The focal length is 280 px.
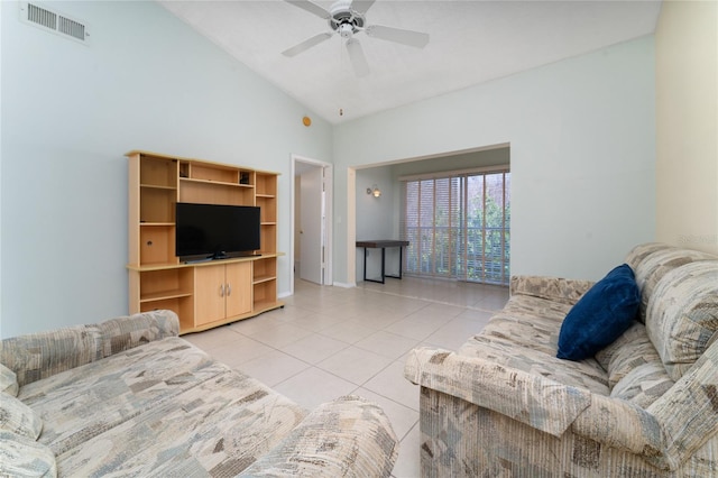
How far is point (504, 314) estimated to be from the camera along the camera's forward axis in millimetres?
2064

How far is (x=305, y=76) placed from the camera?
3863 mm

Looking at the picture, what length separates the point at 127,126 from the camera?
113 inches

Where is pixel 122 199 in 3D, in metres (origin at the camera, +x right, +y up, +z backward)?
(-2.45, 0.41, -2.86)

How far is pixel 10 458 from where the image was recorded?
0.63 meters

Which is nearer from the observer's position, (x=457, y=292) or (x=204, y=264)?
(x=204, y=264)

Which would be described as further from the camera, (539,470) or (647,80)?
(647,80)

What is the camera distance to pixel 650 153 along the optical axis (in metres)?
2.63

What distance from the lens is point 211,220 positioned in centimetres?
315

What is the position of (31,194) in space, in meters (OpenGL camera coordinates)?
(-2.80, 0.38, -2.36)

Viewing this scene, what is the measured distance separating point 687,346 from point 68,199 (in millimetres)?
4083

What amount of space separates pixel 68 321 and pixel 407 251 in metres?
5.55

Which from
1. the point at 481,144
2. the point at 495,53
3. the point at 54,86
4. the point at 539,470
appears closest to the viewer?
the point at 539,470

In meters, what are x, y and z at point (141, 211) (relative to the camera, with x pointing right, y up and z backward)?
(-2.32, 0.29, -2.95)

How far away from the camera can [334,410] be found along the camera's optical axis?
2.61 ft

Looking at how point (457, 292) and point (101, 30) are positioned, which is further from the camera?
point (457, 292)

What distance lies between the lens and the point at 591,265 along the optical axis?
9.68 ft

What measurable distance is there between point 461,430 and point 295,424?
610 millimetres

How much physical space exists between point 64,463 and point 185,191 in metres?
2.98

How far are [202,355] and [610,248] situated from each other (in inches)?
147

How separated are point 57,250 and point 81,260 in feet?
0.60

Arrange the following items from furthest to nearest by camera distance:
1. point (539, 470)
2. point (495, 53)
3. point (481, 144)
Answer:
point (481, 144), point (495, 53), point (539, 470)

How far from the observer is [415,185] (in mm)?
6414
